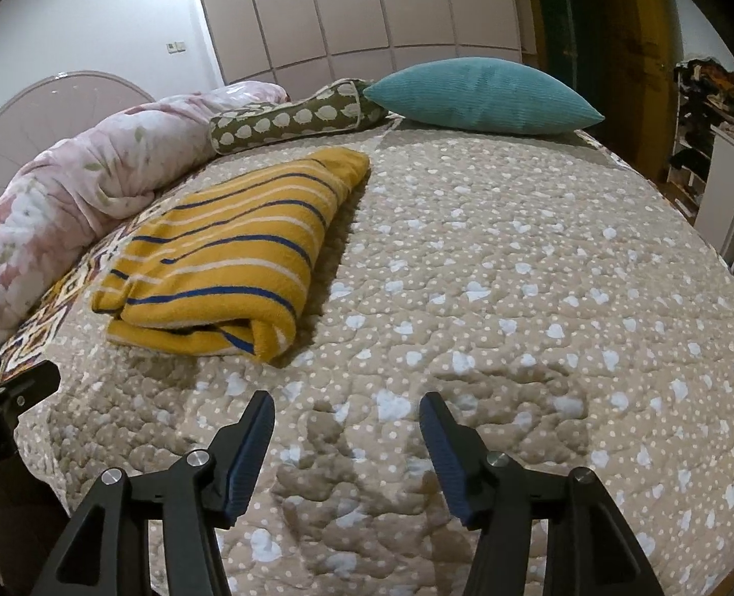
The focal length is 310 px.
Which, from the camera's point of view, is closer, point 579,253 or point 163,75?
point 579,253

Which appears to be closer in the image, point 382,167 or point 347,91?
point 382,167

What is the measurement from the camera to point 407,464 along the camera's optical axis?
0.131 meters

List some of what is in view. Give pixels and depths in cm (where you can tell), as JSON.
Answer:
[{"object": "pink floral comforter", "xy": [72, 190]}, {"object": "green bolster", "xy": [296, 116], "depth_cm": 55.9}, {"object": "yellow striped garment", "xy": [230, 256], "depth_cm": 18.5}]

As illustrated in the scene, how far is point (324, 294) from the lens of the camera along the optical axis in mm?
222

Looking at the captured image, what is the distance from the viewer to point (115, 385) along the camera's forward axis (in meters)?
0.183

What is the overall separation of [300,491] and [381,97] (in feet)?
1.869

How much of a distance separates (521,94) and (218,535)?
64.2 centimetres

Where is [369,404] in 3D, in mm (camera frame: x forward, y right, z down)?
(155, 2, 55)

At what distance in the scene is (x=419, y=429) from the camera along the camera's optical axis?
0.143 meters

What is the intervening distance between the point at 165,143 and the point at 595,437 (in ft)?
2.725

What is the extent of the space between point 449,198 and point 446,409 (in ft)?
0.854

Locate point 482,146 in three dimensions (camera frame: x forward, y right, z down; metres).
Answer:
(0.419, 0.181, -0.234)

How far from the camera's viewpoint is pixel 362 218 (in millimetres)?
295

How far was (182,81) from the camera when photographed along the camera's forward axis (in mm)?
1433

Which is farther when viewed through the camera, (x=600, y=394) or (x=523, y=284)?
(x=523, y=284)

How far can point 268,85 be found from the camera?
107.7cm

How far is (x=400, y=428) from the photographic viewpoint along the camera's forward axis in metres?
0.144
